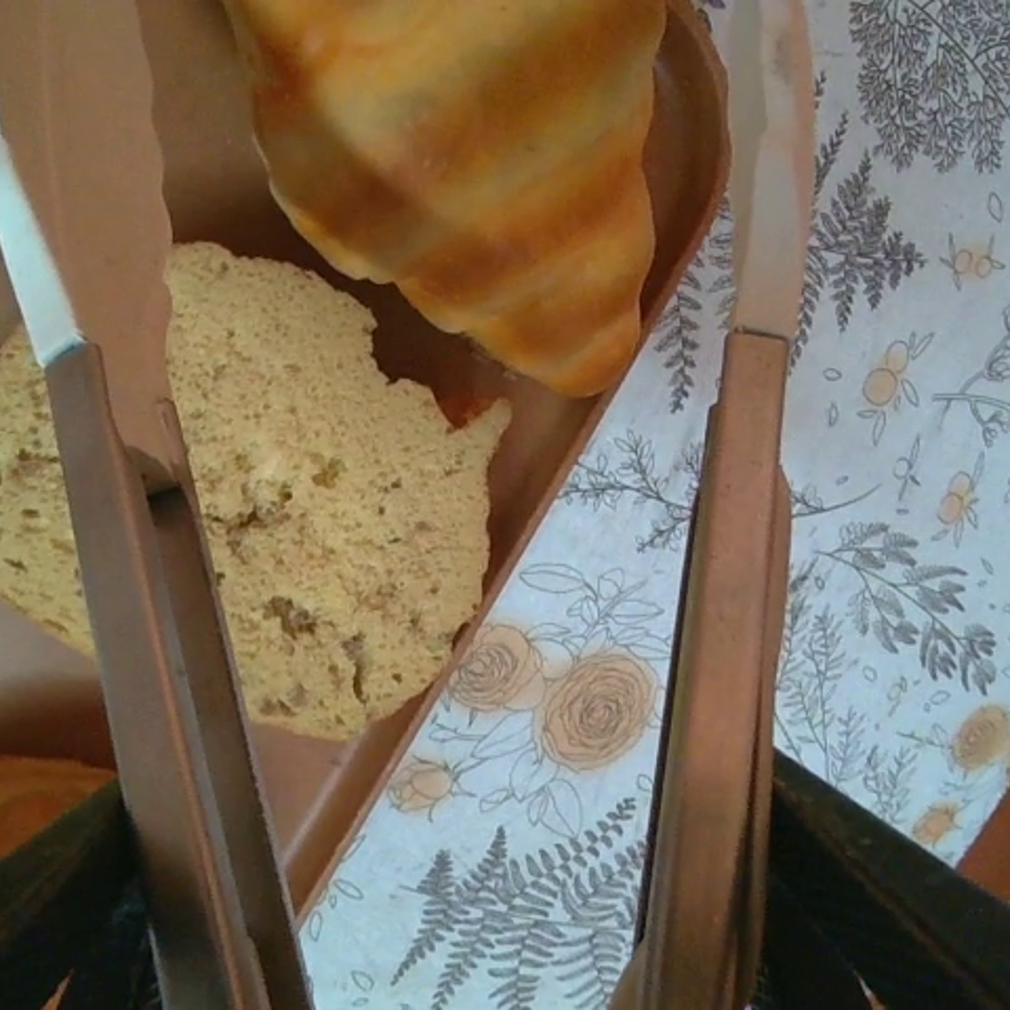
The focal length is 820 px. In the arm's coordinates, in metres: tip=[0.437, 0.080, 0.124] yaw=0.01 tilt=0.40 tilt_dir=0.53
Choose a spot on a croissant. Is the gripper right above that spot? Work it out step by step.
Croissant: pixel (457, 169)
Going straight down, the gripper lands at: (311, 562)
Gap right in the image ≈ 0.025 m
Gap up in the image ≈ 0.076 m
Image right, in the arm's axes = (cos(yaw), sin(yaw)) = (cos(0.01), sin(0.01)) = (1.000, 0.010)
Image up, in the arm's axes = (-sin(yaw), cos(yaw)) = (-0.010, 1.000)
Move = gap right · image right + gap up · image up = 0.025 · (1.000, 0.010) + 0.076 · (-0.010, 1.000) = (0.024, 0.076) m
Target = tip + move = (0.437, 0.080) + (0.024, 0.076) = (0.461, 0.156) m
Distance to move = √(0.024² + 0.076²) = 0.080 m
Lined up (within 0.02 m)? 0.080 ≥ 0.02, so no
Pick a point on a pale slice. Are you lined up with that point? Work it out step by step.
Pale slice: pixel (289, 527)
Going straight down, the gripper lands at: (311, 562)
Gap right in the image ≈ -0.005 m
Gap up in the image ≈ 0.008 m
Image right, in the arm's axes = (cos(yaw), sin(yaw)) = (cos(0.01), sin(0.01)) = (1.000, 0.010)
Image up, in the arm's axes = (-sin(yaw), cos(yaw)) = (-0.010, 1.000)
Move = gap right · image right + gap up · image up = -0.005 · (1.000, 0.010) + 0.008 · (-0.010, 1.000) = (-0.005, 0.008) m
Target = tip + move = (0.437, 0.080) + (-0.005, 0.008) = (0.432, 0.088) m
Distance to move = √((-0.005)² + 0.008²) = 0.009 m
Lined up (within 0.02 m)? 0.009 < 0.02, so yes
